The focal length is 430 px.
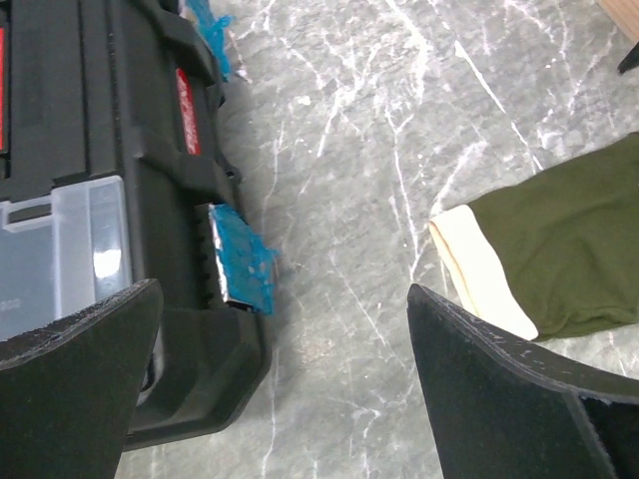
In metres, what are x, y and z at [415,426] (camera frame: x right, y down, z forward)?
(0.081, 0.159, 0.367)

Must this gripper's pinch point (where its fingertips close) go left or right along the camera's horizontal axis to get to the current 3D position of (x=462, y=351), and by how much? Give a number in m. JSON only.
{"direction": "right", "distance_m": 0.046}

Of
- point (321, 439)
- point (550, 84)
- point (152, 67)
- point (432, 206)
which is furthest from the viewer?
point (550, 84)

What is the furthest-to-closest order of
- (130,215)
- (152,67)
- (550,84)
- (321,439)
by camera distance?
(550,84)
(321,439)
(152,67)
(130,215)

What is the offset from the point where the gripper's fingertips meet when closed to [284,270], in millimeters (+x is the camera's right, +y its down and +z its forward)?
(-22, 12, 264)

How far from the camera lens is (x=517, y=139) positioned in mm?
442

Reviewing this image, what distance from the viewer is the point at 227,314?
0.244 meters

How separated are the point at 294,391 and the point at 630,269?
1.026 ft

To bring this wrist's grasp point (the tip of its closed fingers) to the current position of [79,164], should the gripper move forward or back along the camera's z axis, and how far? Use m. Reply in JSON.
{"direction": "forward", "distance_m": 0.069}

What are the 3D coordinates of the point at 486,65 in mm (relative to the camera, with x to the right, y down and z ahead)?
(179, -187, 470)

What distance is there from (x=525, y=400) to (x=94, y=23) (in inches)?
11.22

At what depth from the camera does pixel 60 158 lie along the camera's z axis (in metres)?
0.219

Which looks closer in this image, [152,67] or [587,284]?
[152,67]

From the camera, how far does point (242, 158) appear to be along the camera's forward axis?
17.76 inches

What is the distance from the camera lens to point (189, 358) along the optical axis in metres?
0.204

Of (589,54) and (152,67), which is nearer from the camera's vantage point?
(152,67)

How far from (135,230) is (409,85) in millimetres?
357

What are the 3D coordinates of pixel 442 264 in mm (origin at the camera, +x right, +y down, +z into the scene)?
(114, 24, 407)

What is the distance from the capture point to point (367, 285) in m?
0.405

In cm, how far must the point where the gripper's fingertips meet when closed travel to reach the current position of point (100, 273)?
10.7

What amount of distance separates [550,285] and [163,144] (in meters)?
0.337

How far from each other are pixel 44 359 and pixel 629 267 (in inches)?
17.46

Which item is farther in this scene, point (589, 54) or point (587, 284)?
point (589, 54)

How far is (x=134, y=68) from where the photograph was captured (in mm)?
245

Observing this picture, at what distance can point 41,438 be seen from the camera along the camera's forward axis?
3.13 inches

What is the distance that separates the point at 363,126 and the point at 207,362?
316 mm

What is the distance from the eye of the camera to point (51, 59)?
0.239 meters
